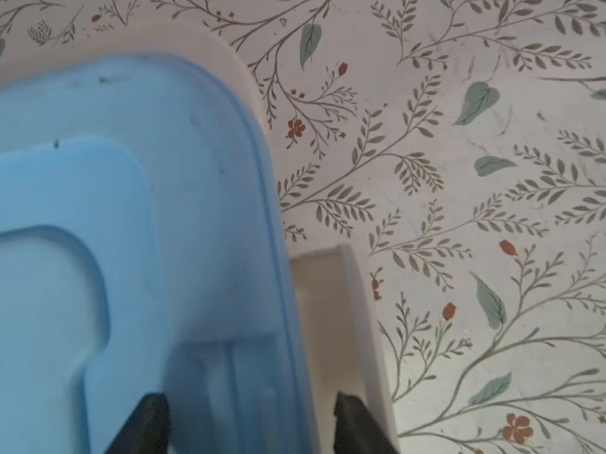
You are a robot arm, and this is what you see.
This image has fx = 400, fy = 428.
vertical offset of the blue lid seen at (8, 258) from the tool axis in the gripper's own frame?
You'd move 0.8 in up.

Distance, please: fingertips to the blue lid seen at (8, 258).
My estimate: 3.0 in.

